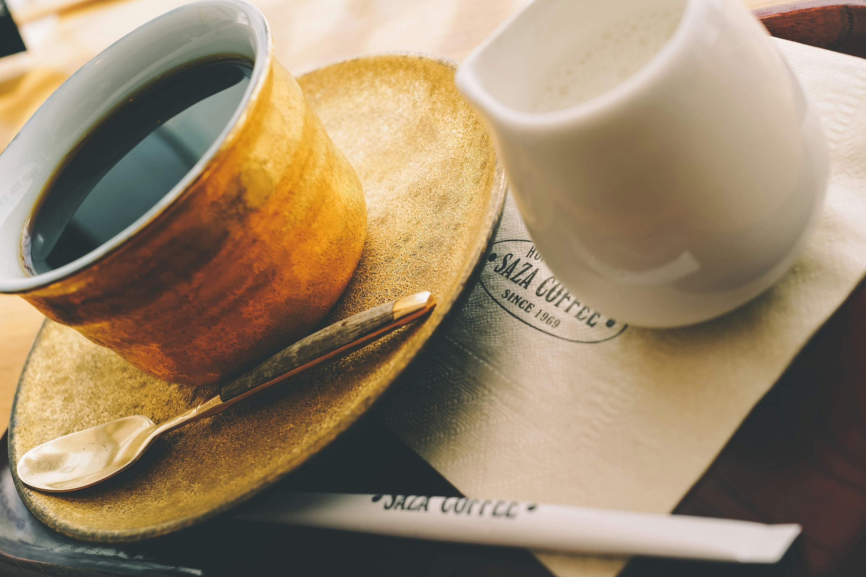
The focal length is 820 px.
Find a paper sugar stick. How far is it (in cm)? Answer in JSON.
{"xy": [531, 526], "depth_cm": 15.7}
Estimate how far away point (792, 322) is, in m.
0.170
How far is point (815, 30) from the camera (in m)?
0.213
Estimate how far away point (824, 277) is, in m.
0.173
